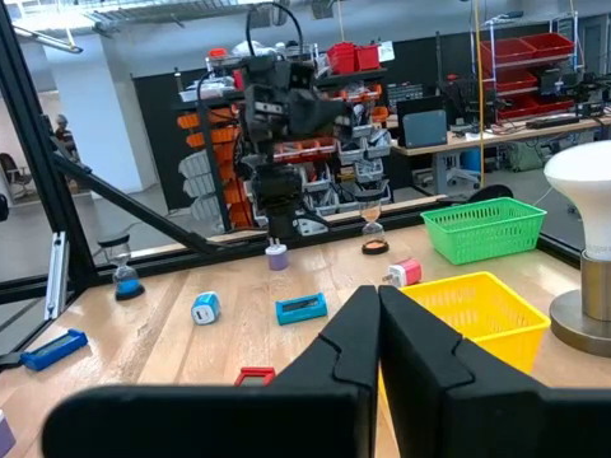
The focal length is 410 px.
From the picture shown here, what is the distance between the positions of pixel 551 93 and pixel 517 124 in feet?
3.42

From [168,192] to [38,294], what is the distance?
11.068 ft

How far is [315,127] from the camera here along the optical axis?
57.4cm

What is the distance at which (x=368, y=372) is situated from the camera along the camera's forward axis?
0.06m

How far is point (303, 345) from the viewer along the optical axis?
0.45 meters

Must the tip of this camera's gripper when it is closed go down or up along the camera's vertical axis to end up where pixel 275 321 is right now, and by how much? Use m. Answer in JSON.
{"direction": "down", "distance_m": 0.096}

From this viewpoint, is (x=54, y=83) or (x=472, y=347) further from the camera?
(x=54, y=83)

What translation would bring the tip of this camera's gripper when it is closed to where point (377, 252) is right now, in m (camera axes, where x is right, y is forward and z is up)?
(0.100, 0.561, -0.020)

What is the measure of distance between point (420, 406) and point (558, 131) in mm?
2569

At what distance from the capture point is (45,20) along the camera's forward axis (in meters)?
3.98

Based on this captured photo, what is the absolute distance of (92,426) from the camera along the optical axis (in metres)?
0.04

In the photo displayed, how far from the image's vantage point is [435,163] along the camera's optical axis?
2.65 metres

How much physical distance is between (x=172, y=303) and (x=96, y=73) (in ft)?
14.49

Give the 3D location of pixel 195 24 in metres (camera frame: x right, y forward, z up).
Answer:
(-1.077, 4.142, 2.015)

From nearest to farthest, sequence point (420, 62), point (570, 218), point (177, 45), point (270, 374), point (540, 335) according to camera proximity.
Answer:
point (540, 335) < point (270, 374) < point (570, 218) < point (420, 62) < point (177, 45)

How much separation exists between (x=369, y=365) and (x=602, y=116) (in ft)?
9.40

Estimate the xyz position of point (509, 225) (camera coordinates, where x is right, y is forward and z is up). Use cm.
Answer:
(28.5, 55.3, 0.4)

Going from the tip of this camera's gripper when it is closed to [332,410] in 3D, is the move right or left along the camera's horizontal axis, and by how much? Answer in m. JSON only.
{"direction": "left", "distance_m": 0.017}

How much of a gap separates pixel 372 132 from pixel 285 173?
1.59 meters

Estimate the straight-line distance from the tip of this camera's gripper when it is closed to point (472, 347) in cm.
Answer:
4.1

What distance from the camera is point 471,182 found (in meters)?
3.68

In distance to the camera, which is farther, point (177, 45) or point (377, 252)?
point (177, 45)

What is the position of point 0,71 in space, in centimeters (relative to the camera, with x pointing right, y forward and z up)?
(-45.7, 65.2, 23.6)

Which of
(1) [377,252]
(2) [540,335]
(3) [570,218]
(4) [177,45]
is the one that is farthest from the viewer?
(4) [177,45]

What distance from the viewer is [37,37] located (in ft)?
13.16

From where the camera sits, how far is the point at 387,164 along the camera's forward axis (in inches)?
104.03
